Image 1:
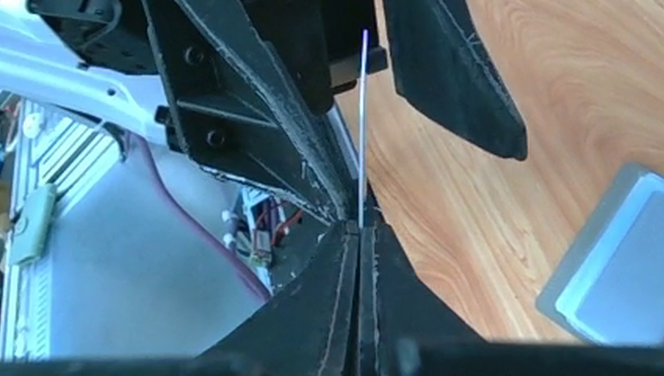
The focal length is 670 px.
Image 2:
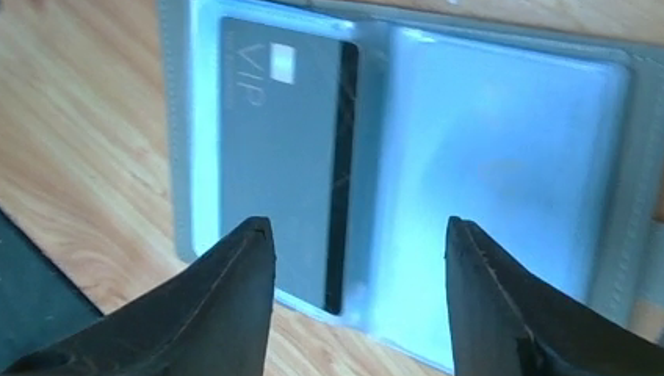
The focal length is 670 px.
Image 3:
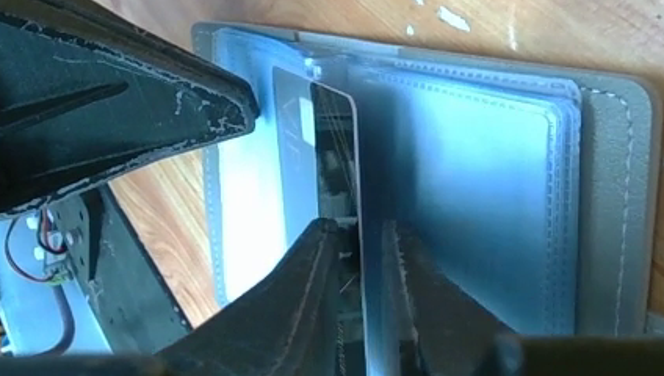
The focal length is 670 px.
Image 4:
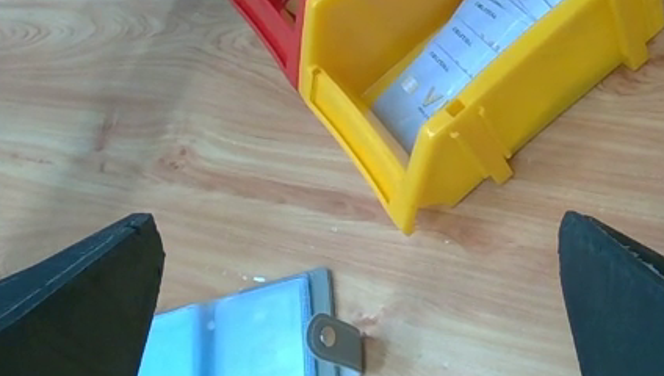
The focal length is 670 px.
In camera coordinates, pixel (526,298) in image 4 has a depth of 316 mm.
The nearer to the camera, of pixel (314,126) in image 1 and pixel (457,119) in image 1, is pixel (314,126) in image 1.
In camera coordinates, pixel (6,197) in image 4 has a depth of 554 mm.
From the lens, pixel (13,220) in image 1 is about 1017 mm away.
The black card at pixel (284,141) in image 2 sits 205 mm from the camera.
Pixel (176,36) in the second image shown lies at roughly 227 mm from the camera.
